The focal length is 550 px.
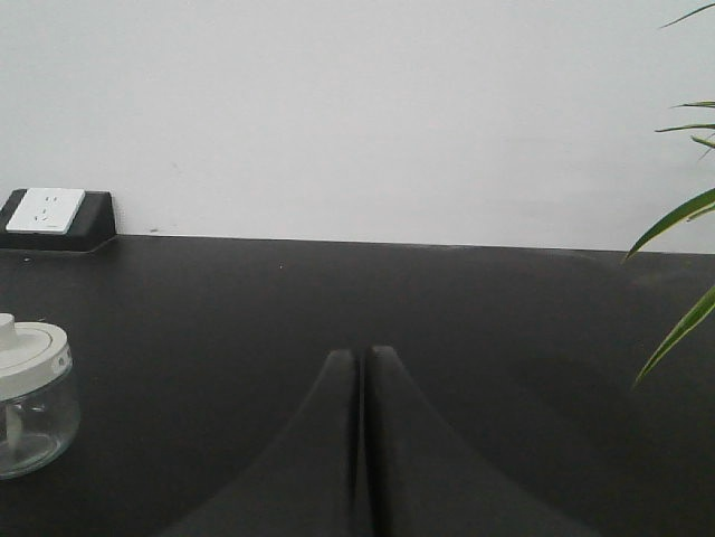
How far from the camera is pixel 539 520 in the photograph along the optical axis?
64 mm

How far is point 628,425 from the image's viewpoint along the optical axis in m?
0.442

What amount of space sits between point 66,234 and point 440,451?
0.833m

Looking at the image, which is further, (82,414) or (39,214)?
(39,214)

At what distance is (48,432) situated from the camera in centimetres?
36.6

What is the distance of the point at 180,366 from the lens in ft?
1.672

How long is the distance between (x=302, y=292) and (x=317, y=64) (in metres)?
0.340

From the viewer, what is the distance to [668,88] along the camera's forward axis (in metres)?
0.795

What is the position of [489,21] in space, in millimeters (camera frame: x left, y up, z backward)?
(-187, 315, -770)

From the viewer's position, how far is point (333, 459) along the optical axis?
7.8 cm

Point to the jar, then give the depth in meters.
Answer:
(30, 398), 0.351 meters

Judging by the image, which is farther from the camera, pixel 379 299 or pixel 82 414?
pixel 379 299

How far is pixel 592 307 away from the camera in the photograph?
26.19 inches

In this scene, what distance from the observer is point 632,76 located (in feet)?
2.592

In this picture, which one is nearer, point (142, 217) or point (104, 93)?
point (104, 93)

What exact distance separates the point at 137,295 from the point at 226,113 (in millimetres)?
312

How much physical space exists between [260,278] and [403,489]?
663 millimetres

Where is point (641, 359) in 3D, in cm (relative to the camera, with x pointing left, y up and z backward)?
(-28.2, -10.9, -54.6)
